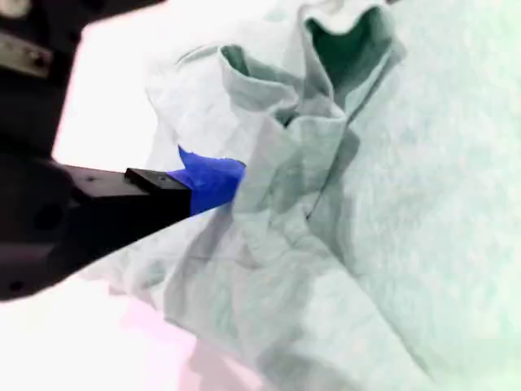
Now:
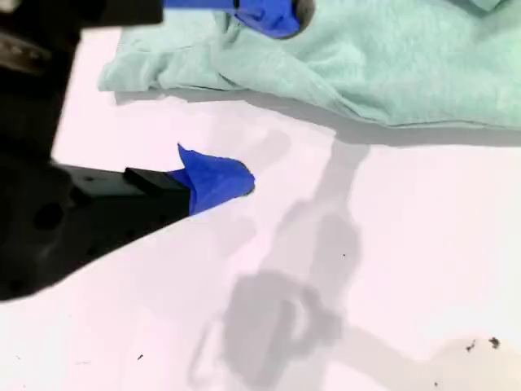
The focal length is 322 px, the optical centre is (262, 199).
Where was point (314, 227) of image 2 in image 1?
out of view
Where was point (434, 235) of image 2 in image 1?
out of view
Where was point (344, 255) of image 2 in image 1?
out of view
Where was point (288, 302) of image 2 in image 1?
out of view
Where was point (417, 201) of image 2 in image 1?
out of view
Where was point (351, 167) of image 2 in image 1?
out of view
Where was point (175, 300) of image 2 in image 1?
out of view
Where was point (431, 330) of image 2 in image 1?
out of view
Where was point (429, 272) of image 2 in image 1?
out of view
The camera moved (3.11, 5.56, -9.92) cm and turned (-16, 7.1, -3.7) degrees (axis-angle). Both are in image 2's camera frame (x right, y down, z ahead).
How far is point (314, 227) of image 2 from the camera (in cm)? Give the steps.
Match in image 1: out of view, so can't triangulate
Estimated depth ≈ 15.8 cm
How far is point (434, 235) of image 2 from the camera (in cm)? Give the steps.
Match in image 1: out of view, so can't triangulate
Estimated depth ≈ 13.3 cm
